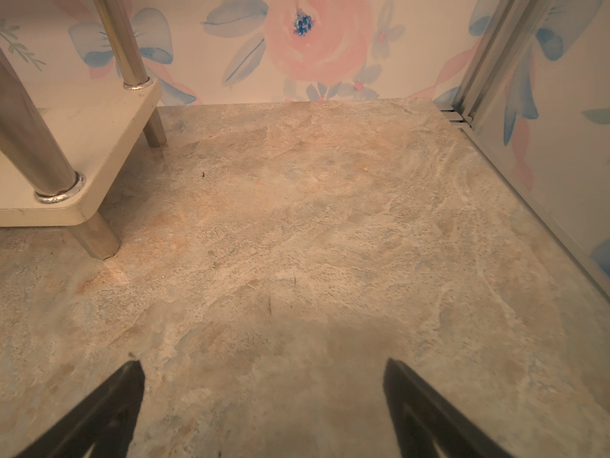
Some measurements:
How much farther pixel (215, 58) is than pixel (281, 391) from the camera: 20.4 centimeters.
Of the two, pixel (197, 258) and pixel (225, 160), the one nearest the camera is pixel (197, 258).
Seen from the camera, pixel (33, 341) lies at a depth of 14.9 centimeters.
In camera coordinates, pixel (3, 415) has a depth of 12.3 centimeters.
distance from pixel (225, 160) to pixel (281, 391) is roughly 22.9 centimeters
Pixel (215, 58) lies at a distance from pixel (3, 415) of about 41.2 centimeters.
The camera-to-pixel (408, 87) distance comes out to 42.3 centimeters.
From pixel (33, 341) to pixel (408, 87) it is 51.6 centimeters.
